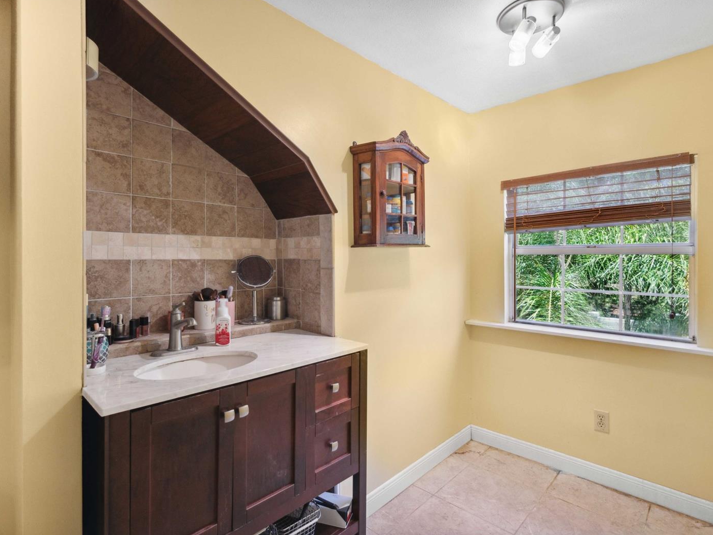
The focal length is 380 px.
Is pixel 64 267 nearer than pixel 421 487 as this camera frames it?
Yes

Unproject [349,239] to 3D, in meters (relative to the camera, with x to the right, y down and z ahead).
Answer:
(-0.04, -0.15, 2.05)

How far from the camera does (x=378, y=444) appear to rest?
87.0 inches

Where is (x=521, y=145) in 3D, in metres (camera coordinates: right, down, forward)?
(1.17, -0.86, 2.69)

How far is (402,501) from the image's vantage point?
2.24 metres

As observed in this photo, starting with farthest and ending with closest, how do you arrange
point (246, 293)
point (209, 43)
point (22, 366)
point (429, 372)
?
1. point (429, 372)
2. point (246, 293)
3. point (209, 43)
4. point (22, 366)

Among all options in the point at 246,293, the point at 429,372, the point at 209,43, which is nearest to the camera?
the point at 209,43

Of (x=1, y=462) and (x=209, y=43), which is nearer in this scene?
(x=1, y=462)

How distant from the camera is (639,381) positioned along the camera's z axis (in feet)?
7.44

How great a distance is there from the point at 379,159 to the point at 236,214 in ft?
2.65

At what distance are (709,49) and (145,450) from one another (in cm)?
315

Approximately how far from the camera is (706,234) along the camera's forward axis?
2053 mm

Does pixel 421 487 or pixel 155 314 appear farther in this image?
pixel 421 487

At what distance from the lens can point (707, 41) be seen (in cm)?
199

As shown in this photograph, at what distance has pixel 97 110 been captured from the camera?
4.98 ft

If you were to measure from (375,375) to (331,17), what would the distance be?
6.14 ft

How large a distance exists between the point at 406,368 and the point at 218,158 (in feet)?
5.38

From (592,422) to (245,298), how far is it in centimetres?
229

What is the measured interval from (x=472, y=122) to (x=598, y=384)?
6.69 ft

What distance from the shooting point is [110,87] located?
1.55 metres

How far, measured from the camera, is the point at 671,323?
87.7 inches

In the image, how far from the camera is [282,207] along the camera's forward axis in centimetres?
209

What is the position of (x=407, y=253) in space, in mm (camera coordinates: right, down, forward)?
(323, -93, 2426)
